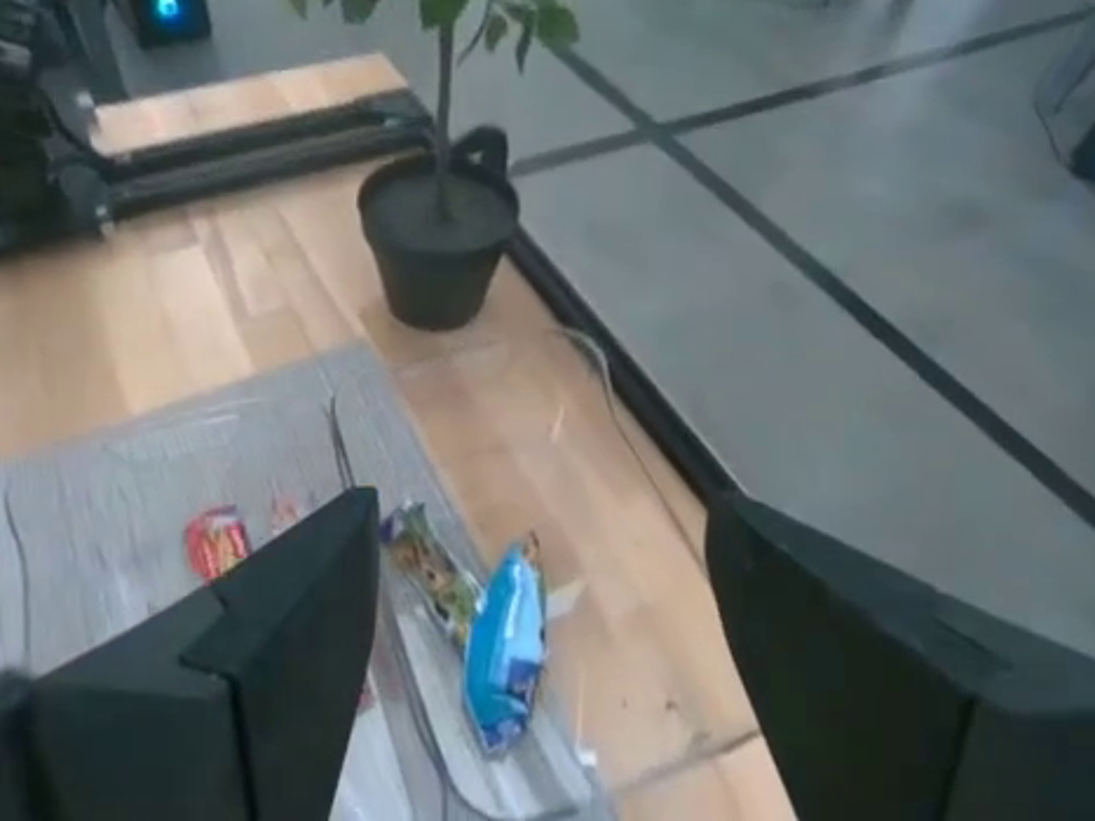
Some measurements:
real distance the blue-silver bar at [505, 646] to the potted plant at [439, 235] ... 11.6 inches
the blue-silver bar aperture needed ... 1.8 inches
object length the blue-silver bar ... 4.3 inches
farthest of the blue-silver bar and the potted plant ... the potted plant
